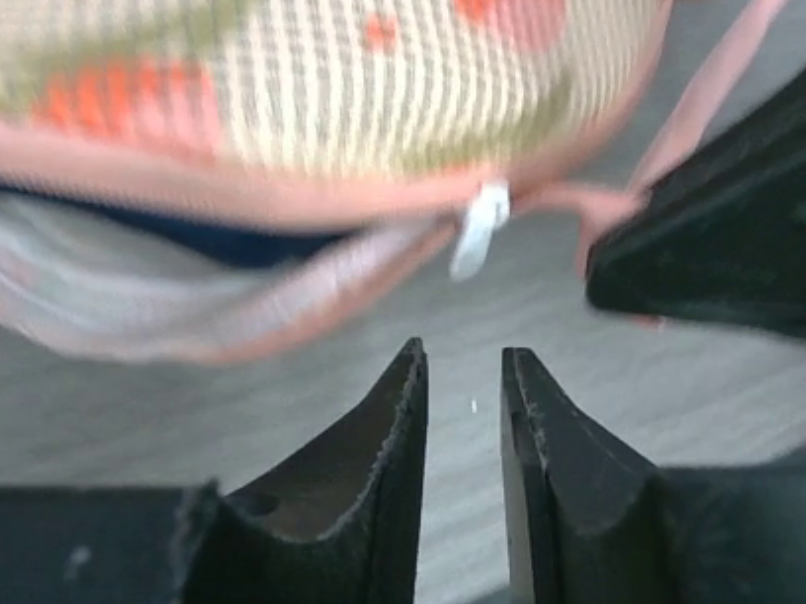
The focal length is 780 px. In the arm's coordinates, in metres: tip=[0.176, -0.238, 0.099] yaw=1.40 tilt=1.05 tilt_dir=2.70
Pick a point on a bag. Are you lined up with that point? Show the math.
Bag: at (317, 30)
Where the gripper would land if lowered vertically: (349, 364)
Error right in the image ≈ -0.037 m
Error up in the image ≈ 0.050 m
Image right, in the arm's axes = (cos(yaw), sin(yaw)) = (cos(1.40), sin(1.40)) = (0.170, 0.985)
Image up, in the arm's axes = (-sin(yaw), cos(yaw)) = (-0.985, 0.170)
Move = error right × image right + error up × image up = -0.037 × (0.170, 0.985) + 0.050 × (-0.985, 0.170) = (-0.056, -0.028) m
Target = tip + move = (0.176, -0.238) + (-0.056, -0.028) = (0.120, -0.266) m
Distance to move = √((-0.056)² + (-0.028)²) = 0.063 m
Lined up (within 0.02 m)? 0.063 ≥ 0.02, so no
